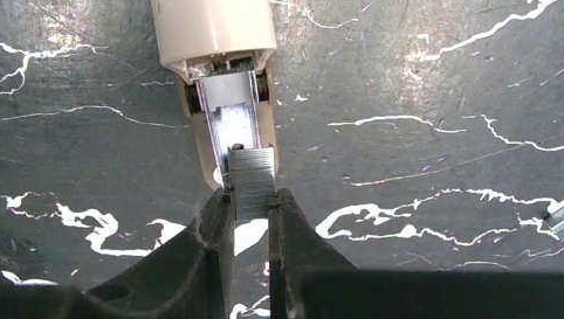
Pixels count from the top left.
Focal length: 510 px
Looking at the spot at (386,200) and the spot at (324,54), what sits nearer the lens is the spot at (324,54).
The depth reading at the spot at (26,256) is 19.6 cm.
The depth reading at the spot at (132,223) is 19.5 cm.
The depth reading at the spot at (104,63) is 15.8 cm.
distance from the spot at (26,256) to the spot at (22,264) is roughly 0.5 cm
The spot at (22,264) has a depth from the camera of 19.8 cm.
